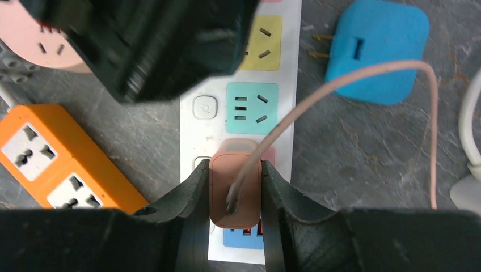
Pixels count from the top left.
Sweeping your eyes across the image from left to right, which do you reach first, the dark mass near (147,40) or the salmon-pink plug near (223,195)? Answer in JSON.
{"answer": "the dark mass"}

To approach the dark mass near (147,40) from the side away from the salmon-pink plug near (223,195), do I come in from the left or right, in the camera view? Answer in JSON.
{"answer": "left"}

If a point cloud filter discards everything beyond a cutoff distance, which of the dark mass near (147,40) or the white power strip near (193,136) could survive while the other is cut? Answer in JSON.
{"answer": "the dark mass"}

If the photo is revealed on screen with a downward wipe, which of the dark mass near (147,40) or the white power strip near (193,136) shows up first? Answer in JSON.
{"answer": "the dark mass"}

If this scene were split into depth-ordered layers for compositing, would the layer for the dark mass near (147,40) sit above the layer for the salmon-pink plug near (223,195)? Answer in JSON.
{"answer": "yes"}

